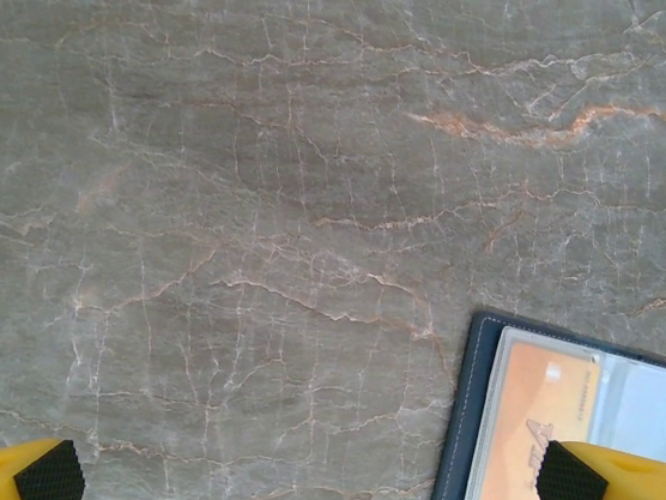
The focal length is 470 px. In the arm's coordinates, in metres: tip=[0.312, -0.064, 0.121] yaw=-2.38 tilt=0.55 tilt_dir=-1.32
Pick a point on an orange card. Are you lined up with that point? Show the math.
Orange card: at (550, 386)
Going straight down, the gripper lands at: (238, 376)
Offset right in the image ≈ 0.150 m
Offset up in the image ≈ -0.012 m
Image right, in the arm's axes = (cos(yaw), sin(yaw)) = (cos(-2.38), sin(-2.38)) = (-0.724, -0.690)
Image up, in the arm's axes = (-sin(yaw), cos(yaw)) = (0.690, -0.724)
Move = offset right · image right + offset up · image up = 0.150 · (-0.724, -0.690) + (-0.012) · (0.690, -0.724) = (-0.117, -0.095) m
New position = tip + move = (0.312, -0.064) + (-0.117, -0.095) = (0.195, -0.159) m
Distance to move = √((-0.117)² + (-0.095)²) = 0.151 m
Lined up (within 0.02 m)? 0.151 ≥ 0.02, so no
